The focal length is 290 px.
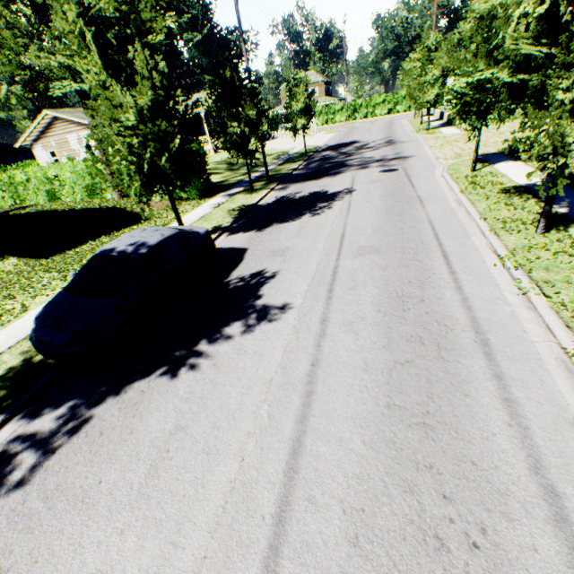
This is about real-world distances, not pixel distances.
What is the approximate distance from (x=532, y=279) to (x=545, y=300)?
30.8 inches

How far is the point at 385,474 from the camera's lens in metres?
3.34

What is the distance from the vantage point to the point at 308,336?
18.2ft

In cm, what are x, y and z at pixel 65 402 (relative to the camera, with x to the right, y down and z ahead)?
(-395, 206, 512)

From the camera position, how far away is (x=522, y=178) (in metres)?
11.2

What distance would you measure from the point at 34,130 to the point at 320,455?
132 feet

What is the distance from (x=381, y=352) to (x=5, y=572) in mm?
5387

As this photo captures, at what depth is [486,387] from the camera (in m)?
4.08

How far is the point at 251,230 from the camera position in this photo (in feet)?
37.3

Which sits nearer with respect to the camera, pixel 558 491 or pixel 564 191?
pixel 558 491

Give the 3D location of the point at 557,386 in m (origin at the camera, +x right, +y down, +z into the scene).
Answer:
(3.71, 1.36, 3.94)

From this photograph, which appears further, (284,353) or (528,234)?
(528,234)

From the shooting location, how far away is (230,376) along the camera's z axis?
16.4 ft

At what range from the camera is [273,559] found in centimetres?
286

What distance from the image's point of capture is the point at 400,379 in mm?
4398

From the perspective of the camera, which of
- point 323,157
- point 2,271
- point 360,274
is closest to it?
point 360,274

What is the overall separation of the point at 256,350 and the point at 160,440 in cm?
208

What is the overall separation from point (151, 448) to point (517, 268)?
7626mm

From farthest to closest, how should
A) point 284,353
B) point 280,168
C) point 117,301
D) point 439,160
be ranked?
point 280,168
point 439,160
point 117,301
point 284,353

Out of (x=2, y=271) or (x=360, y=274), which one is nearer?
(x=360, y=274)

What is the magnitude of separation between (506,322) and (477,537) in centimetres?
356

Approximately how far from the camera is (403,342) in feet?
16.6

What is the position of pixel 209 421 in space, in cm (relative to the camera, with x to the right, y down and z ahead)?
(-117, 201, 431)
